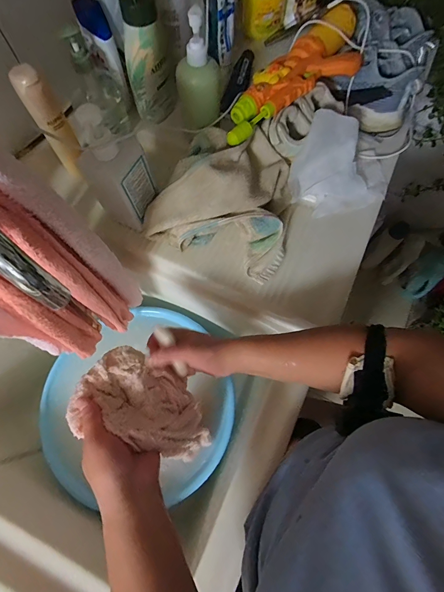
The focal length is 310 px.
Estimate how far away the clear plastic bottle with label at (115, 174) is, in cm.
45.6
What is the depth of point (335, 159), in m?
0.466
